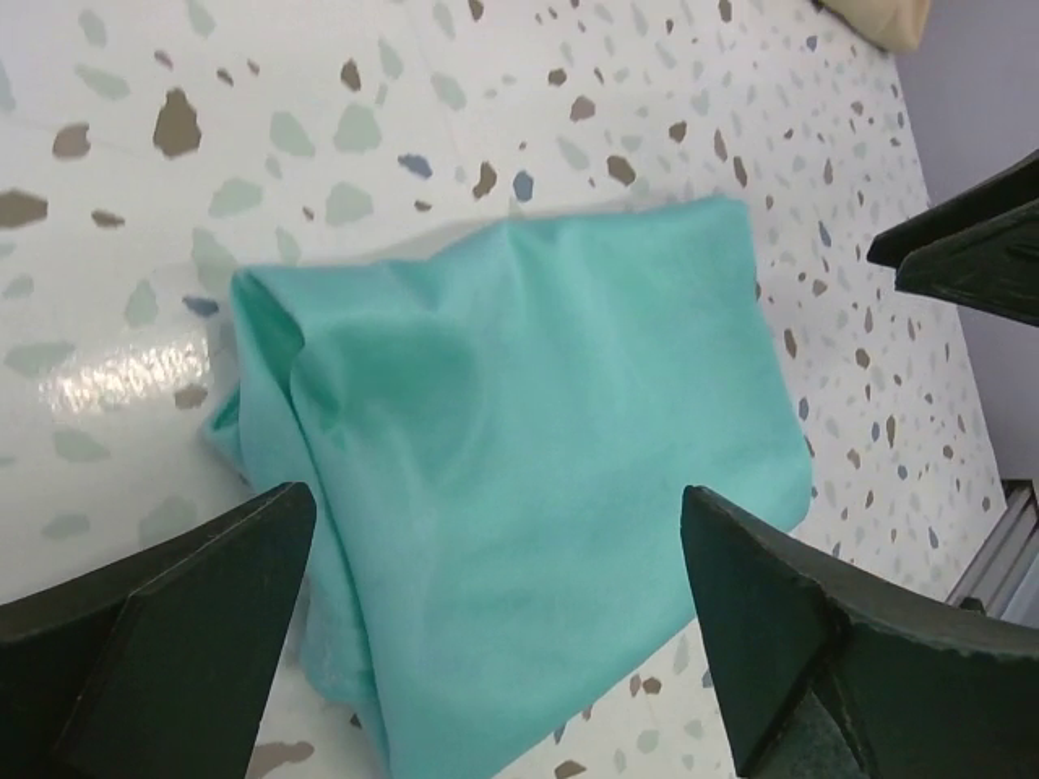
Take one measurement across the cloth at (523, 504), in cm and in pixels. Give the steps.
True size ~ 19.0 cm
Edge pixels: (456, 243), (577, 711)
Apparent size = sqrt((577 - 456)**2 + (711 - 243)**2) = 483 px
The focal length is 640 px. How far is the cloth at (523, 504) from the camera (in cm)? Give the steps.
Depth = focal length * true size / apparent size = 640 * 19.0 / 483 = 25.2 cm
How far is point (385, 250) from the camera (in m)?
0.259
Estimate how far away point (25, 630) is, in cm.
6.7
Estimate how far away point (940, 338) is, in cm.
57.4
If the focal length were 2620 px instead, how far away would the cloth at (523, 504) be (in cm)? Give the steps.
Depth = focal length * true size / apparent size = 2620 * 19.0 / 483 = 103.1 cm
